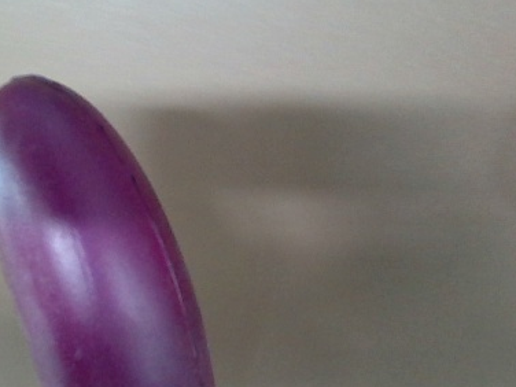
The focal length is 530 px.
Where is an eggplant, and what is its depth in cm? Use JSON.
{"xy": [96, 276], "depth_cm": 9.1}
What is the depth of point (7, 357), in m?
0.234
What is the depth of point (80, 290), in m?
0.092
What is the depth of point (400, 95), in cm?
18.4
